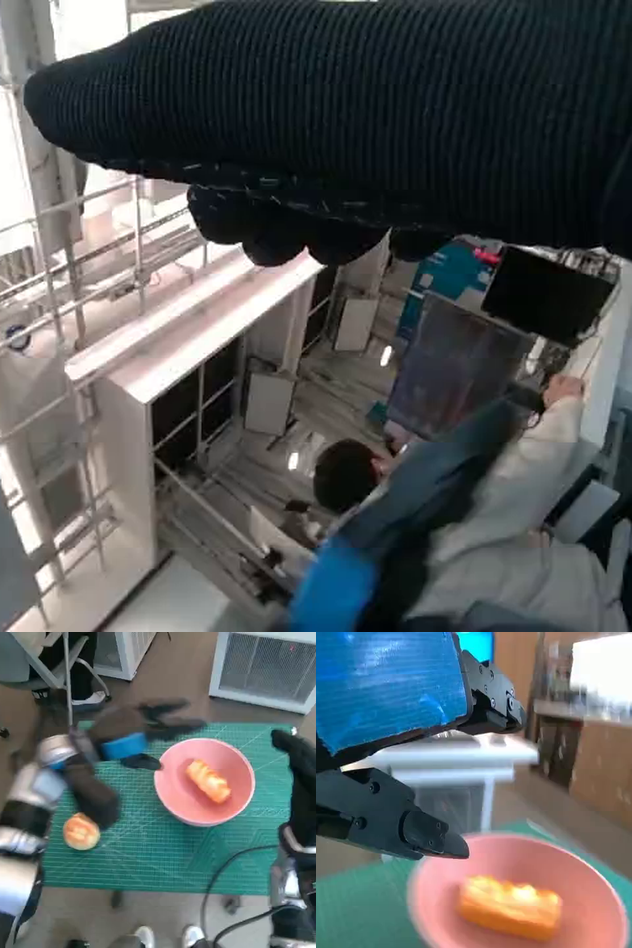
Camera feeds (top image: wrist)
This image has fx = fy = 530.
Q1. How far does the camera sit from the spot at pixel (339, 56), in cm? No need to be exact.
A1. Around 6 cm.

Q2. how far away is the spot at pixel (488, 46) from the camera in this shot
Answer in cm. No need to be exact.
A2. It's 6 cm away.

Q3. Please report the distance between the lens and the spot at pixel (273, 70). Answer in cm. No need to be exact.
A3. Depth: 6 cm.

